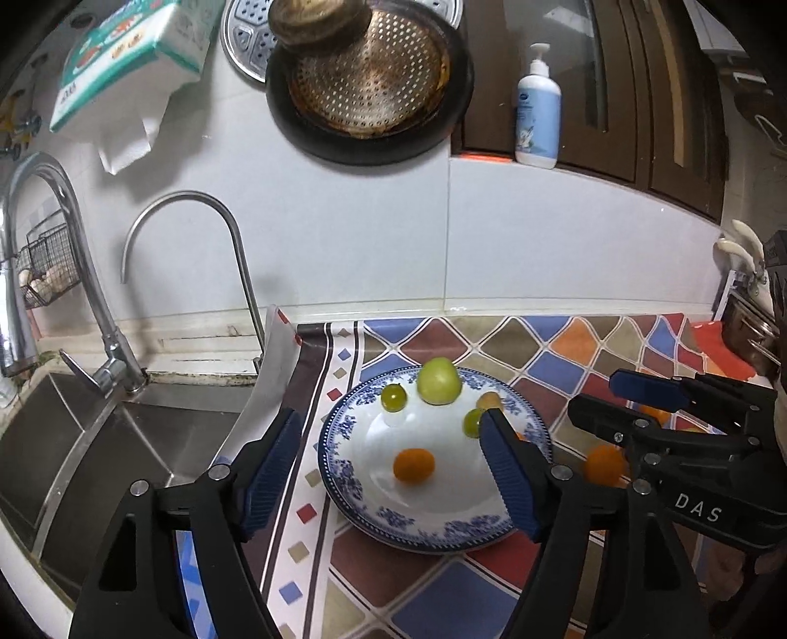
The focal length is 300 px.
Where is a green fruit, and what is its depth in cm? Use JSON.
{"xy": [438, 385], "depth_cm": 29.5}
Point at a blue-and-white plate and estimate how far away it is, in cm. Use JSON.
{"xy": [455, 511], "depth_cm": 20.8}
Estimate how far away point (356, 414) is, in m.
0.298
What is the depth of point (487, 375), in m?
0.336
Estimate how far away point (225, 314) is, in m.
0.399
